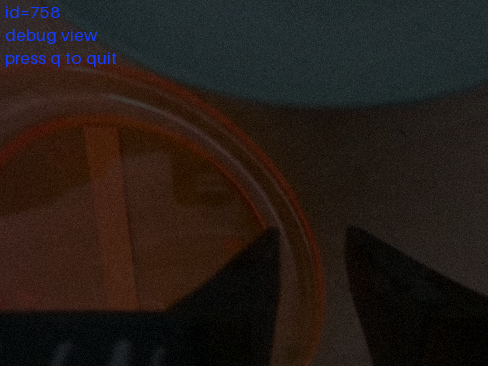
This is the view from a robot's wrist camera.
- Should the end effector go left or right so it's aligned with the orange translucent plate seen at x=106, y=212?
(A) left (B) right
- (A)
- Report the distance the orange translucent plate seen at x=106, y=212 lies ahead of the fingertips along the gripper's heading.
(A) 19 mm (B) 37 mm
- (A)
